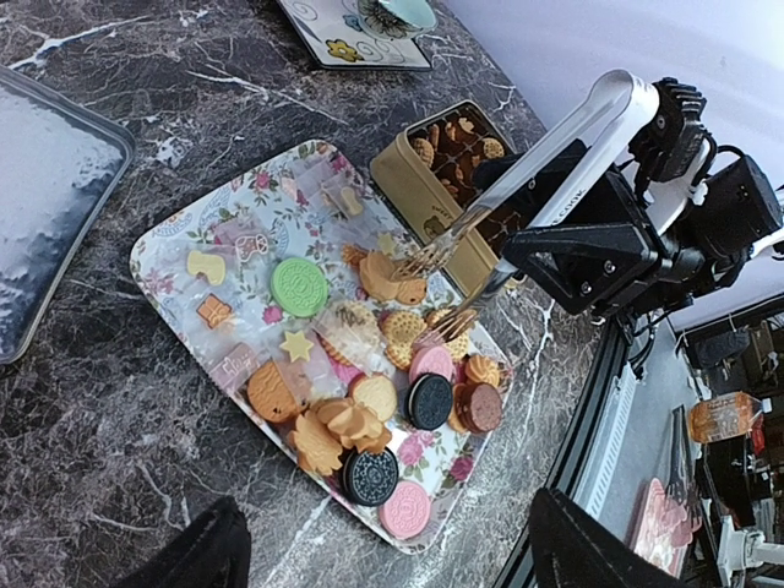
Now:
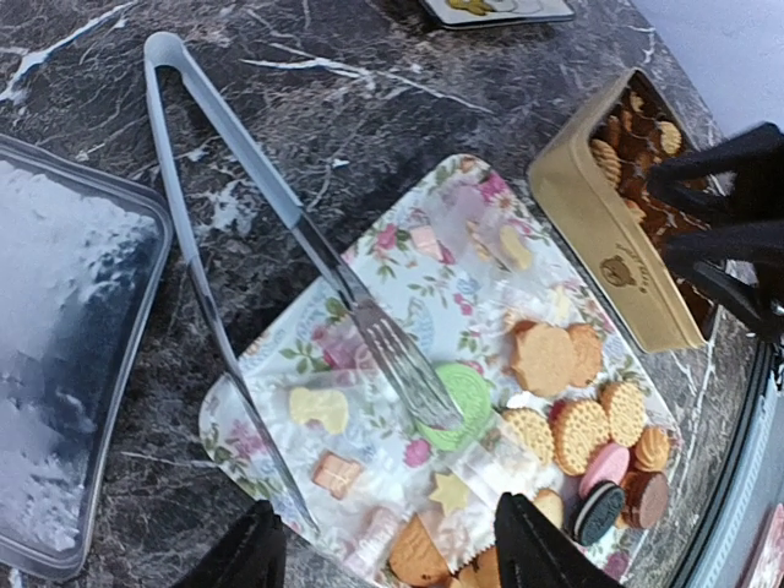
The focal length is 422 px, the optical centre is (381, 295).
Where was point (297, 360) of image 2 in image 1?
[196, 239]
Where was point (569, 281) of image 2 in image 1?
[395, 230]
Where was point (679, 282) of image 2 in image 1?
[489, 240]
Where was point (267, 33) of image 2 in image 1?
[204, 58]
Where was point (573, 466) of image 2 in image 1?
[399, 356]
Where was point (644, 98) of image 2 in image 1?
[475, 123]
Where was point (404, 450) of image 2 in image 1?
[263, 311]
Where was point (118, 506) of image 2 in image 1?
[57, 317]
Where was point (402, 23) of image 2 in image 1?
[294, 63]
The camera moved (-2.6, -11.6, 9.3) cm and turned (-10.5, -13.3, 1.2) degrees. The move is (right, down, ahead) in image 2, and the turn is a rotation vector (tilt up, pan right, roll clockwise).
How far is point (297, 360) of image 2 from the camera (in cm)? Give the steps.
Match in image 1: (196, 239)
Lens distortion: too large to triangulate
Depth ≈ 18.3 cm
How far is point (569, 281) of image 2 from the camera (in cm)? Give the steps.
Match in image 1: (395, 230)
Lens distortion: too large to triangulate
Depth ≈ 25.0 cm
